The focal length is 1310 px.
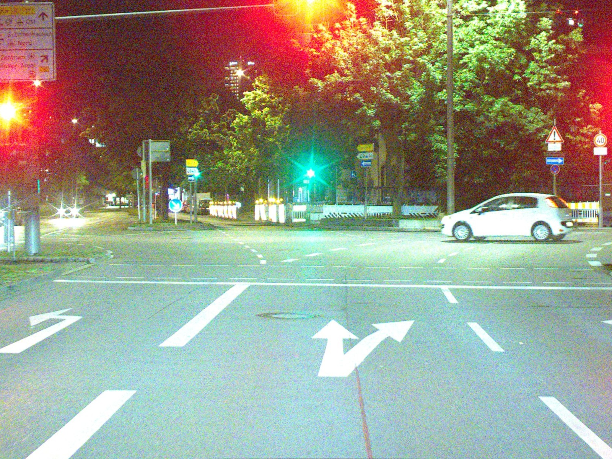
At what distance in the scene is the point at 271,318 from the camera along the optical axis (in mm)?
16657

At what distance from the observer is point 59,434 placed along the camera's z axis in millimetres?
8550

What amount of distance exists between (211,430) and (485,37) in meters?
52.7

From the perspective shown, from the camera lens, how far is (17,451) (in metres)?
8.04

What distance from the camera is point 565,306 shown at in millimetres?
18924

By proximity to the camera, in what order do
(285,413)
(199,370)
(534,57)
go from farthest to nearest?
1. (534,57)
2. (199,370)
3. (285,413)

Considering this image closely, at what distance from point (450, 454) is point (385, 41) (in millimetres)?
49110

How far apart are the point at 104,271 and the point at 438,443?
734 inches

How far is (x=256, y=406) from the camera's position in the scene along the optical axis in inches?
381

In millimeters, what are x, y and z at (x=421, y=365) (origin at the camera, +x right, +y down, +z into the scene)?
(1086, 1264, 12298)

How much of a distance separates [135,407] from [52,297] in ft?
33.5

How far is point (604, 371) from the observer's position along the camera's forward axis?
11898 millimetres

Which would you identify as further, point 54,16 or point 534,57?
point 534,57

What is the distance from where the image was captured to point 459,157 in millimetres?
55448

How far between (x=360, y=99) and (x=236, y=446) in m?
54.0

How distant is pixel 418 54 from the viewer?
5724cm

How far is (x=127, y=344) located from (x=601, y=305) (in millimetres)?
7887

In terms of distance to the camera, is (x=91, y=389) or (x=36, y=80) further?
(x=36, y=80)

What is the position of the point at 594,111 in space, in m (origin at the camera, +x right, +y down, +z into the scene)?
(13.42, -5.47, 60.92)

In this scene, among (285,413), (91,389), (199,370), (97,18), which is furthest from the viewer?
(97,18)

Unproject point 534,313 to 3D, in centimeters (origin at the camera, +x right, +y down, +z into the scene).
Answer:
(306, 112, 1756)

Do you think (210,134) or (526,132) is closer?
(526,132)

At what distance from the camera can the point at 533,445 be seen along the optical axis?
829cm
